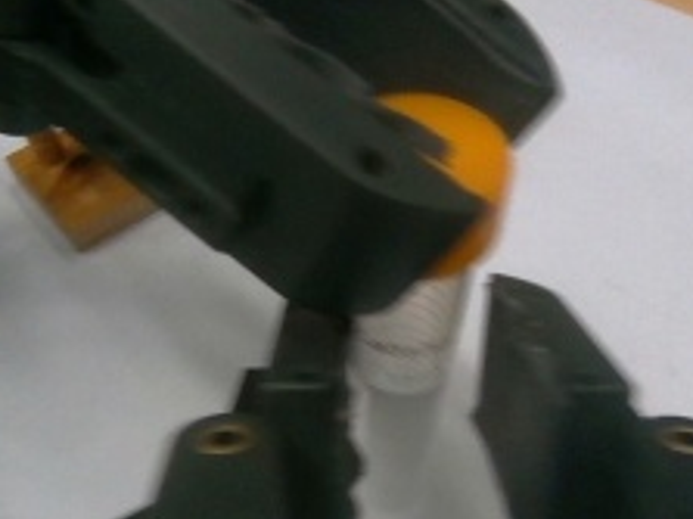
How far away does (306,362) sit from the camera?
3.10 inches

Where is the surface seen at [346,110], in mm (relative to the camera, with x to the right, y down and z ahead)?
(0, -14, 63)

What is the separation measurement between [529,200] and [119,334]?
0.191 m

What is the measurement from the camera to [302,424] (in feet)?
0.245

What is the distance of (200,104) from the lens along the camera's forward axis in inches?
2.41

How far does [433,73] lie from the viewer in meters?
0.081

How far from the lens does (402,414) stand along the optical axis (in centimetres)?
10.2

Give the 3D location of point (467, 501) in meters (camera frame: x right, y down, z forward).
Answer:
(0.040, 0.080, 0.218)

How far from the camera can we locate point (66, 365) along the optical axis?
0.259 meters

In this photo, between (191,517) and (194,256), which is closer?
(191,517)

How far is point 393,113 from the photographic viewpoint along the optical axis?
0.070 meters

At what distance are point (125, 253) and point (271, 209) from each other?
25.0cm

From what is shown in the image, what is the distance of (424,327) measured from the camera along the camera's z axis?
0.269 feet

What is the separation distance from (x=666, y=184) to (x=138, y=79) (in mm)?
311

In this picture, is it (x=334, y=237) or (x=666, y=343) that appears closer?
(x=334, y=237)

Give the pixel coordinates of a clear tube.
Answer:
(402, 346)

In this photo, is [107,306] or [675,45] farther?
[675,45]

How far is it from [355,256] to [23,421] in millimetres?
221
